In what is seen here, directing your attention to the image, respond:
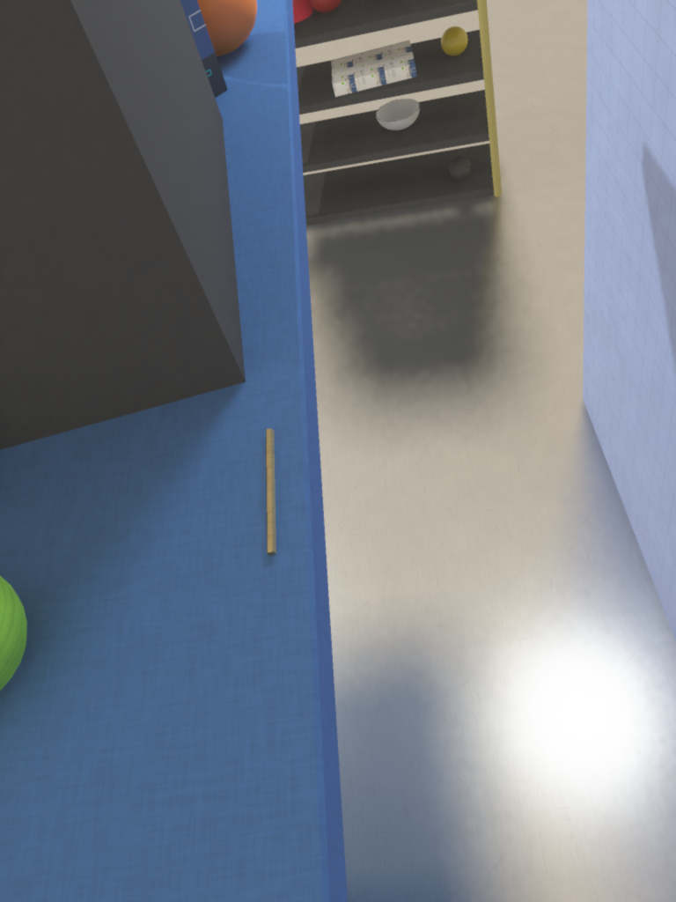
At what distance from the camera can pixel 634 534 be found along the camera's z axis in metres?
1.292

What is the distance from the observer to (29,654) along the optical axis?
31.4 cm

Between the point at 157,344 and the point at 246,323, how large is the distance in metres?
0.069

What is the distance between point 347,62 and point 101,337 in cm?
179.5

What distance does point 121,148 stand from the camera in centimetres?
29.2

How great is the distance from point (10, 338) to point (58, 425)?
0.192 feet

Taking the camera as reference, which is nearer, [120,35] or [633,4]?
[120,35]

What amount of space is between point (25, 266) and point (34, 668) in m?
0.166

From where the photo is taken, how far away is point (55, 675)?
30.4 centimetres

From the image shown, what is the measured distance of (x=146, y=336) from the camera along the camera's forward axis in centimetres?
35.9

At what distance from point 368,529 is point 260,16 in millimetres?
912

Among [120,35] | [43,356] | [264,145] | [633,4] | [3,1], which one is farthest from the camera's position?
[633,4]

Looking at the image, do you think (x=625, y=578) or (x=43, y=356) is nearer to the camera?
(x=43, y=356)

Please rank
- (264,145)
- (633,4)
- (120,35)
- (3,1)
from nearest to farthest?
(3,1) < (120,35) < (264,145) < (633,4)

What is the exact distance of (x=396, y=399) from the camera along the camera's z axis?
1620 mm

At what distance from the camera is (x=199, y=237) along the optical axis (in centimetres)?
36.8

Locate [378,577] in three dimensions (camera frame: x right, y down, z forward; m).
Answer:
(0.071, 0.224, 1.355)

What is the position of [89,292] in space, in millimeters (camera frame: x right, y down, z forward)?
(-110, -70, 337)

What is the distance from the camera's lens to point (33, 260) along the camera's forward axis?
32.2 cm

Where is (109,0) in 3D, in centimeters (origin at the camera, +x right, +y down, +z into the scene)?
(-9.3, -18.3, 31.1)

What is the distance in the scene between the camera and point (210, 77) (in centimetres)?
60.4

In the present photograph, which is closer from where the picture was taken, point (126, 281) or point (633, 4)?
point (126, 281)

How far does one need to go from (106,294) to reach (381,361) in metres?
1.386
